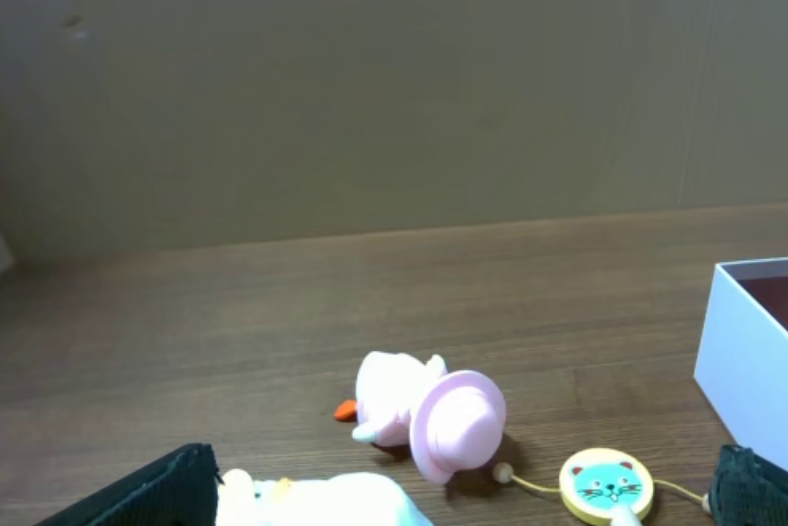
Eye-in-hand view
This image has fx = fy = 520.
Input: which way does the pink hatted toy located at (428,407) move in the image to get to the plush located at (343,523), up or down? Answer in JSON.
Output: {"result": "down"}
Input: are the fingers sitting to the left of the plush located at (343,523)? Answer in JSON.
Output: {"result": false}
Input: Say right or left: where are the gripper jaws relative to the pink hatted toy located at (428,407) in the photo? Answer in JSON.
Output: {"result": "right"}
